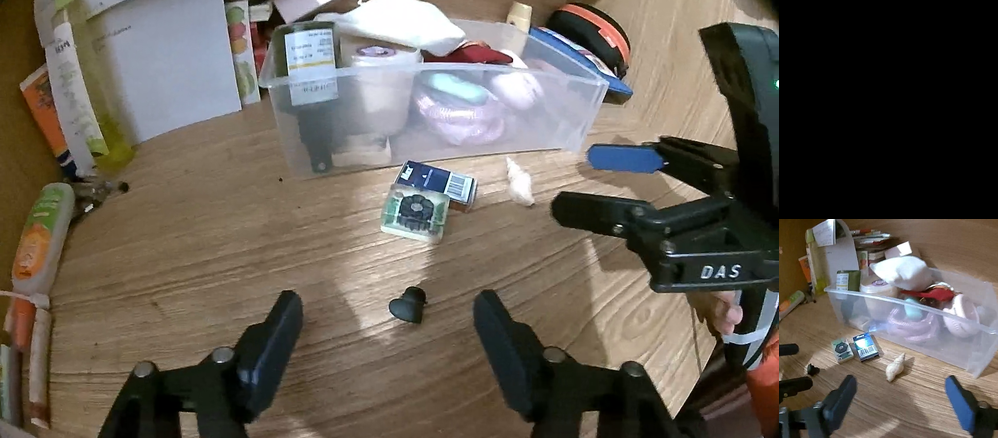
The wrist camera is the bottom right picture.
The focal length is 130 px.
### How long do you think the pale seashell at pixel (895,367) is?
Around 1.2 in, longest side.

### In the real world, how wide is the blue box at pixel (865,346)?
1.1 in

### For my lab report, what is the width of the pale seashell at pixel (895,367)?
Somewhere near 0.7 in.

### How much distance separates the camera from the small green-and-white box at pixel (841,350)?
It's about 6.8 in away.

